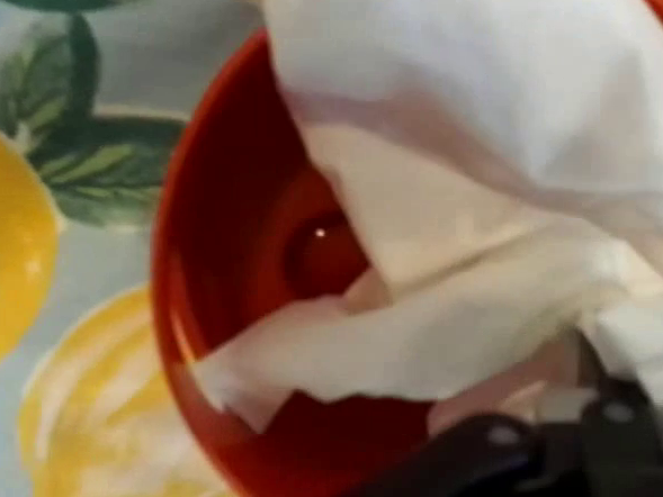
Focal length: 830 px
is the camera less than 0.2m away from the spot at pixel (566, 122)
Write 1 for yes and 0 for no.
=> 1
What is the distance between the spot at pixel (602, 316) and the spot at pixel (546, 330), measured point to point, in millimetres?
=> 11mm
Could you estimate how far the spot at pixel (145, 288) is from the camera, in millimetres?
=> 214mm
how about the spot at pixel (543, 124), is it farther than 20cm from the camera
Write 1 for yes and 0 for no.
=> 0
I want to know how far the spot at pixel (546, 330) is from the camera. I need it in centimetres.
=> 14.6cm
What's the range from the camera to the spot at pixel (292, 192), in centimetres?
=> 20.3cm
